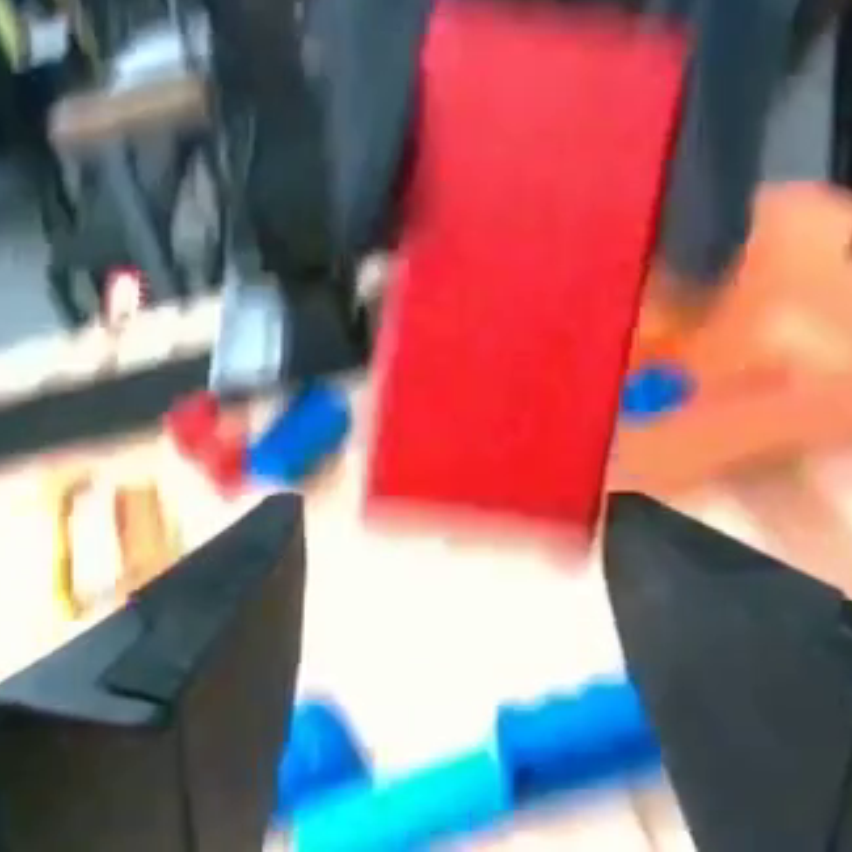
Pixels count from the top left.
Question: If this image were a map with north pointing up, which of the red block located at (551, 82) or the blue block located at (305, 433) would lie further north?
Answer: the red block

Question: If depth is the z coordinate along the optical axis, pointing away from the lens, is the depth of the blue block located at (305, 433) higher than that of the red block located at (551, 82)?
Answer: yes

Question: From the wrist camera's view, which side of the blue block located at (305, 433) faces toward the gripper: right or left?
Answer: right

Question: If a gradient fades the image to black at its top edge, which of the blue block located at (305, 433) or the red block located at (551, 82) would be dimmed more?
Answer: the red block

